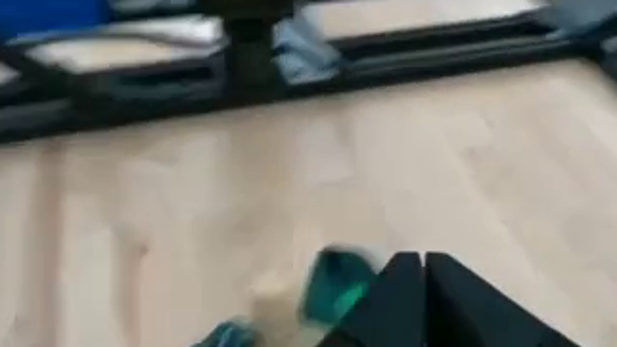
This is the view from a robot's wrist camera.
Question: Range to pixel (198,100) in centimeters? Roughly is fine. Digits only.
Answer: 57

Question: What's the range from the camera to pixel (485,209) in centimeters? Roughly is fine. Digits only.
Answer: 49

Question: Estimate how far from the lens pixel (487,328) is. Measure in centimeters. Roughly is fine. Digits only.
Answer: 7

